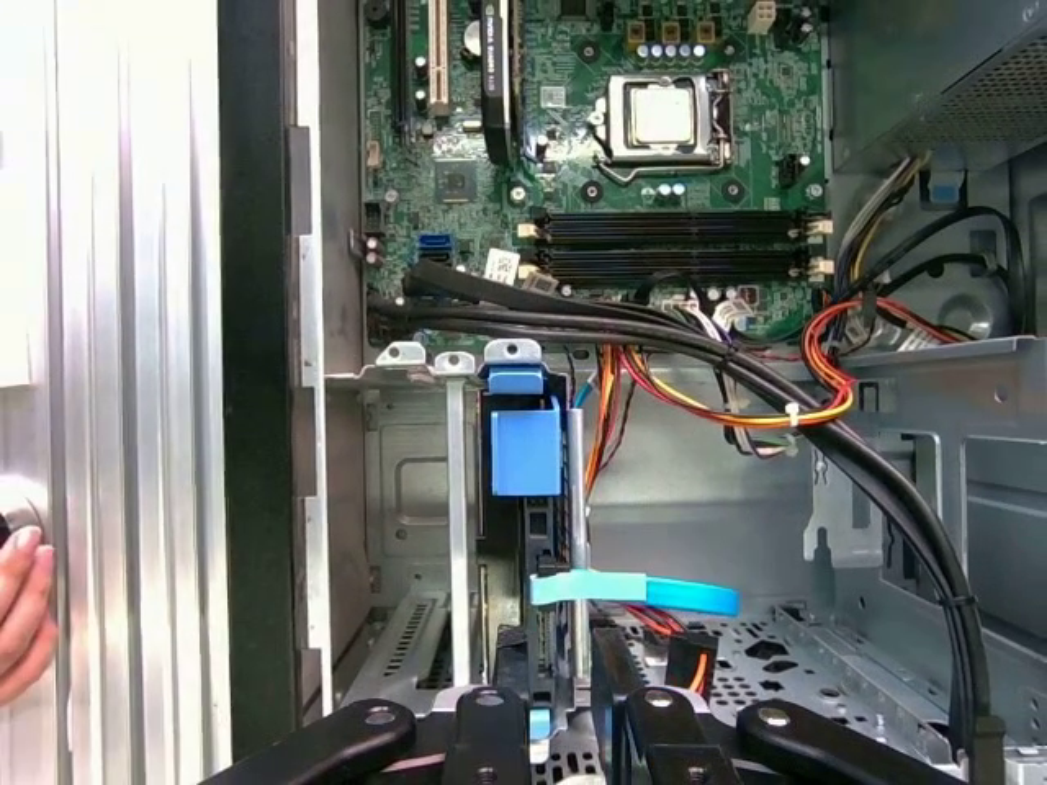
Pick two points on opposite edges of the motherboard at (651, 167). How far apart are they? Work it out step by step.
Actual size ≈ 24.2 cm
Edge pixels: (365, 167), (823, 167)
Apparent size = 823 − 365 = 458 px
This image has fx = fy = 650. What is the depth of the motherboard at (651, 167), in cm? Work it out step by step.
Distance from the camera = focal length × actual size ÷ apparent size = 650 × 24.2 ÷ 458 = 34.3 cm
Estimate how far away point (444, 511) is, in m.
0.351
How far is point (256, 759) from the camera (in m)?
0.090
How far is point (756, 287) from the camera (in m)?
0.334
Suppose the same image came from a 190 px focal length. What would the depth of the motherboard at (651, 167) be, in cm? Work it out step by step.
Distance from the camera = focal length × actual size ÷ apparent size = 190 × 24.2 ÷ 458 = 10.0 cm
